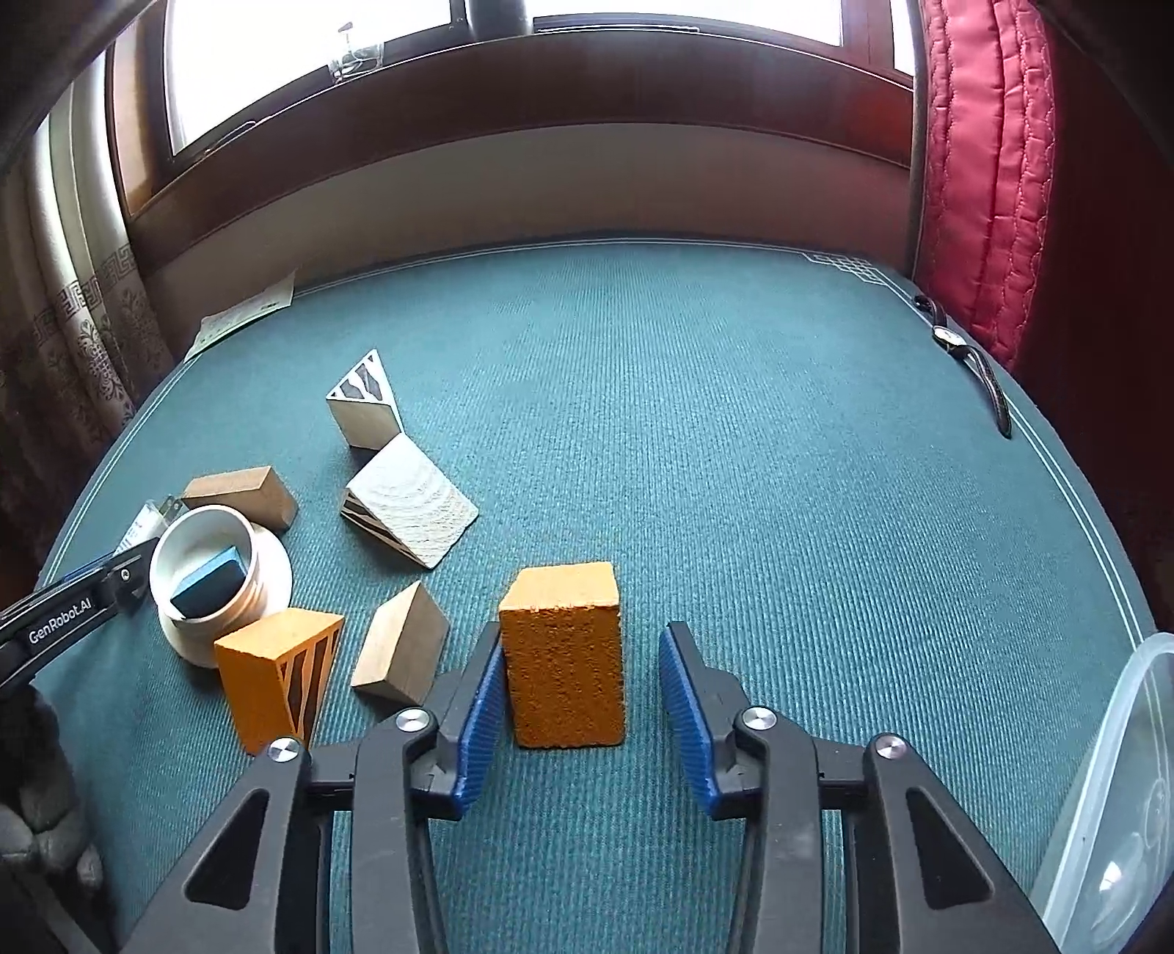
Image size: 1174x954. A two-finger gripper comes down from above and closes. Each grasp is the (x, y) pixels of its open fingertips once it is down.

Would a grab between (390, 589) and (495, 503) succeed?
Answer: No

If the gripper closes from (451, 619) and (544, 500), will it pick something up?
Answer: No

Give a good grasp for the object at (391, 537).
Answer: [[354, 554], [445, 458]]

